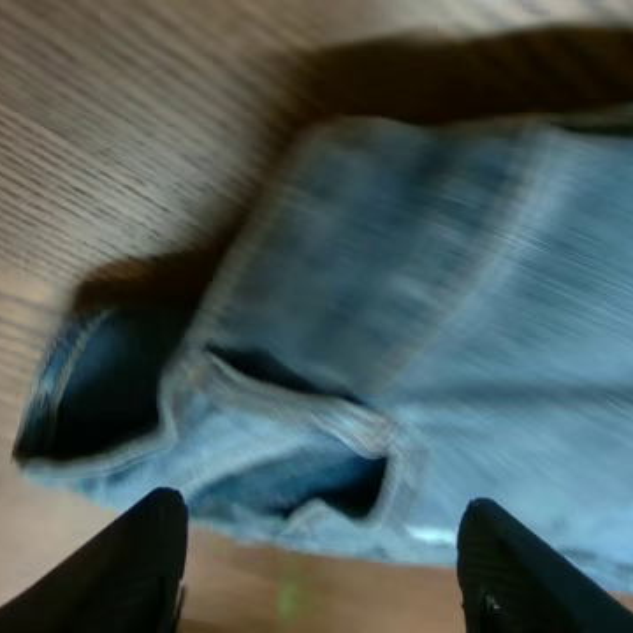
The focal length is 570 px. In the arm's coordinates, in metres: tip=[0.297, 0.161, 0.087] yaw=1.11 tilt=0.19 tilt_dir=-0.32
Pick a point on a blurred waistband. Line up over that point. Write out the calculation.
Blurred waistband: pixel (289, 422)
Where the gripper would land: (318, 346)
Error right in the picture ≈ -0.007 m
Error up in the picture ≈ -0.021 m
Picture right, in the arm's axes = (cos(yaw), sin(yaw)) = (cos(1.11), sin(1.11)) = (0.445, 0.896)
Picture up, in the arm's axes = (-sin(yaw), cos(yaw)) = (-0.896, 0.445)
Move = error right · picture right + error up · picture up = -0.007 · (0.445, 0.896) + (-0.021) · (-0.896, 0.445) = (0.016, -0.016) m
Goal = tip + move = (0.297, 0.161) + (0.016, -0.016) = (0.313, 0.145) m
Length of the move = √(0.016² + (-0.016)²) = 0.023 m
Lined up to begin with (within 0.02 m)? 0.023 ≥ 0.02, so no
